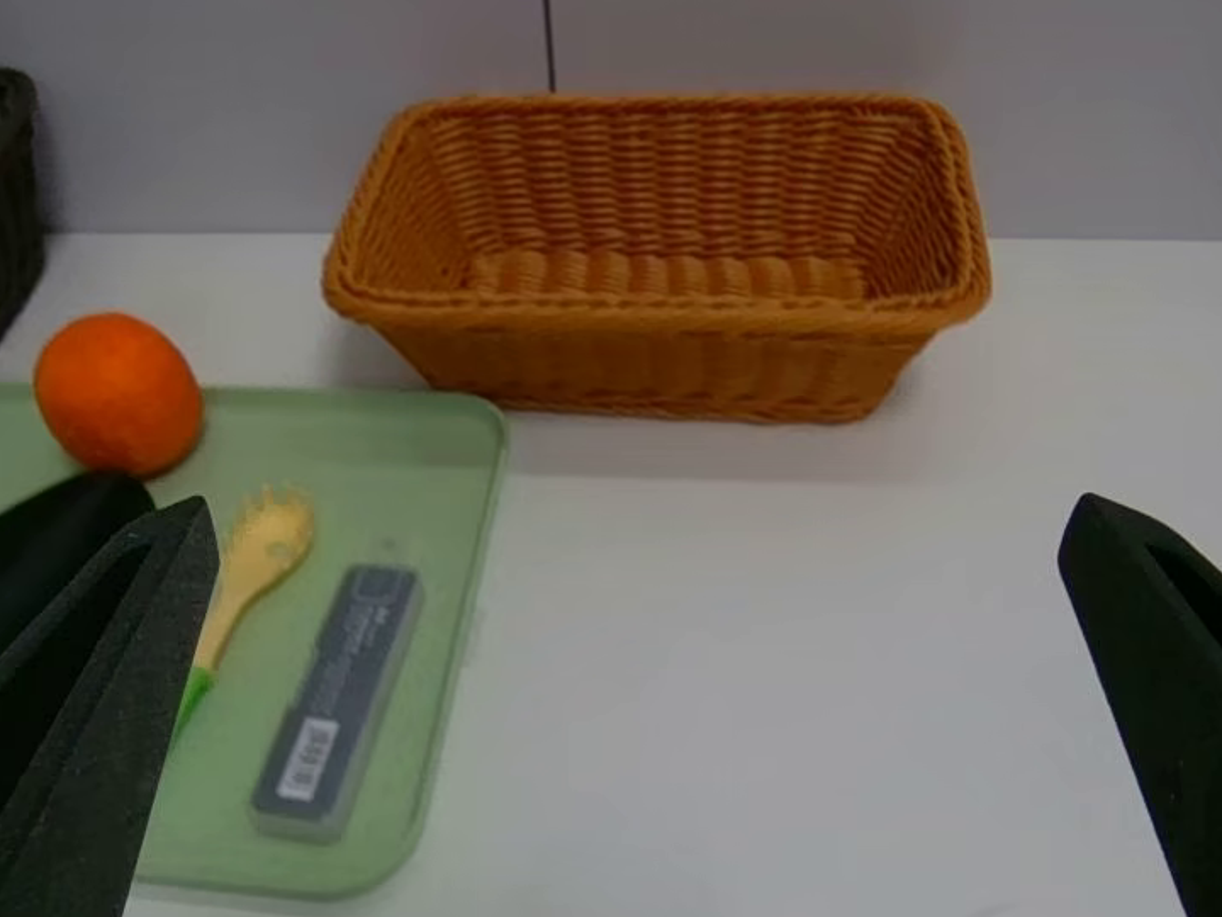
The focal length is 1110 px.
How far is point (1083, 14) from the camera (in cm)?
52.0
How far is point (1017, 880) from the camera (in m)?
0.374
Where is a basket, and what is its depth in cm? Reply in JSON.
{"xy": [625, 255], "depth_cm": 62.4}
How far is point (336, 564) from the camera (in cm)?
49.0
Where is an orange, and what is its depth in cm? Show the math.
Location: (112, 374)
Endpoints: (57, 335), (182, 460)
Span in the image = √((182 − 57)² + (460 − 335)²) = 177 px
Actual span ≈ 7.7 cm
Depth = focal length × actual span ÷ span in the image = 1110 × 7.7 ÷ 177 = 48.3 cm
